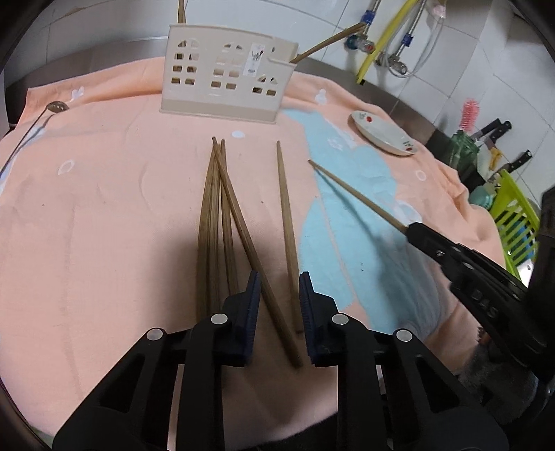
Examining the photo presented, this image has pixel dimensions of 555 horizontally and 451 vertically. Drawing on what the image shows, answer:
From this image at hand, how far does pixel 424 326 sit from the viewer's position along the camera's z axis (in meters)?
0.16

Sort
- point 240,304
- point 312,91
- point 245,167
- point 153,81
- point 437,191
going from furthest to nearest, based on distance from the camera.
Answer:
point 312,91 → point 437,191 → point 153,81 → point 245,167 → point 240,304

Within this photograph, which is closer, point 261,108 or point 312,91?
point 261,108

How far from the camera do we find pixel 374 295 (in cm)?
17.3

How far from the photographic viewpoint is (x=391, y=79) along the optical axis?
0.48 metres

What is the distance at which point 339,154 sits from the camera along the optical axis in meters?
0.32

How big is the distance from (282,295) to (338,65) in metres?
0.55

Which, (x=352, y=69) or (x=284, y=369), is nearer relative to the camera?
(x=284, y=369)

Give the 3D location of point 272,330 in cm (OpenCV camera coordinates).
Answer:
(-0.4, 7.1, 13.0)

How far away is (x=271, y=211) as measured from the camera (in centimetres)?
19.7

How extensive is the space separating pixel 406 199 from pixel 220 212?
0.943ft

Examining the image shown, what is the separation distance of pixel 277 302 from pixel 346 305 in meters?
0.06

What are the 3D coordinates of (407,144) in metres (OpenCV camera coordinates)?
(0.328, -0.203, 0.451)

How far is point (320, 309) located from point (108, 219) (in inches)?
6.76

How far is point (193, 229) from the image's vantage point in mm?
159

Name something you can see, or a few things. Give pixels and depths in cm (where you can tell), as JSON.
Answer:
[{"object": "metal spoon", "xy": [52, 107]}, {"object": "green rack", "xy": [516, 218]}, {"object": "peach towel", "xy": [104, 215], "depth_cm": 13.6}]

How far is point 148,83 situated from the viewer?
10.73 inches

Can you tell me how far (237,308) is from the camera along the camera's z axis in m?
0.09
